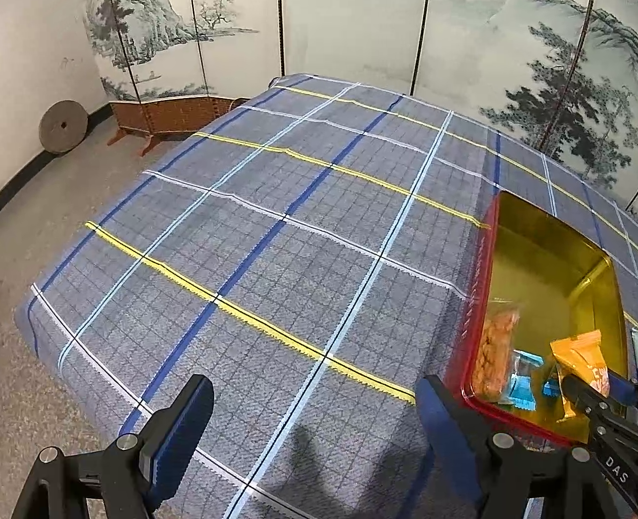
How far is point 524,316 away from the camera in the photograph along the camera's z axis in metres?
0.242

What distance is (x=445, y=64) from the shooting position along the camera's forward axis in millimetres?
808

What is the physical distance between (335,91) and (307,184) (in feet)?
1.066

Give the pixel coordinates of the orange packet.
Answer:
(583, 357)

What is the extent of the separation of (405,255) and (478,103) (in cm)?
90.6

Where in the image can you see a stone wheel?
[62,127]

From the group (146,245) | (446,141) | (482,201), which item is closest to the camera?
(146,245)

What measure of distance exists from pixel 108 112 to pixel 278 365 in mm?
3061

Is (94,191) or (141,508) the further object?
(94,191)

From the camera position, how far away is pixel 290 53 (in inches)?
38.49

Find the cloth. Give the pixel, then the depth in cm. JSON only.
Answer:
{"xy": [267, 258], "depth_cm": 27.4}

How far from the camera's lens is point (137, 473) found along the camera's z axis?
0.054m

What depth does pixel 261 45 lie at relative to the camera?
0.988 m

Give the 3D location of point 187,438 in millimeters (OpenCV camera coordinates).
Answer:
(-41, 54, 76)

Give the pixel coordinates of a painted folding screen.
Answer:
(366, 20)

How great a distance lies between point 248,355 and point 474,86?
1.057 m

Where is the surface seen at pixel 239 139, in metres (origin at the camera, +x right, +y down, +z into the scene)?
(-0.114, -0.178, 0.413)

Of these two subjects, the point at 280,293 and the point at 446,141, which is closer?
the point at 280,293

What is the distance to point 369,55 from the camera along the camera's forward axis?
90.1 cm

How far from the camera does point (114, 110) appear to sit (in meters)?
1.576

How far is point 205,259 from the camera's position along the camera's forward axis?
10.72 inches
